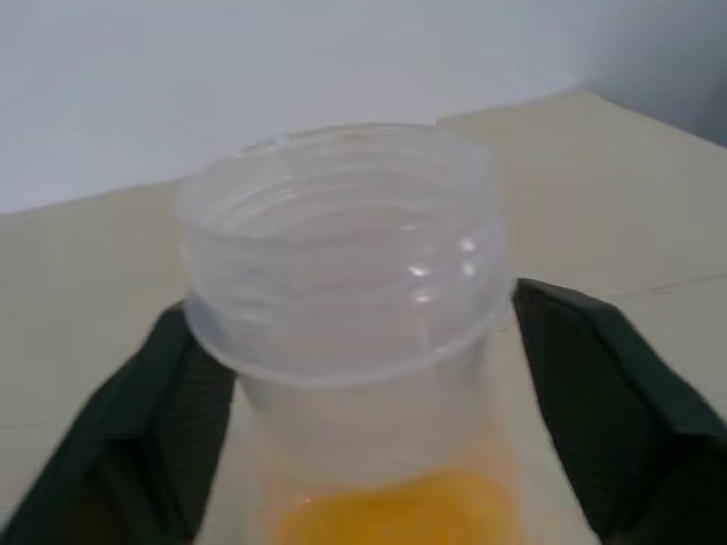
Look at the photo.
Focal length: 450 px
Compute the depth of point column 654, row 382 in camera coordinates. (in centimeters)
roughly 6.3cm
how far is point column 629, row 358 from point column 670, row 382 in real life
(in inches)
roughly 0.2in
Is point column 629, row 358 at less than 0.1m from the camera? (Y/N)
Y
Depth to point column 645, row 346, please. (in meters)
roughly 0.069m
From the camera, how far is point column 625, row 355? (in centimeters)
roughly 6.6cm
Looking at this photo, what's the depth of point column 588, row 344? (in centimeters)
roughly 7.1cm
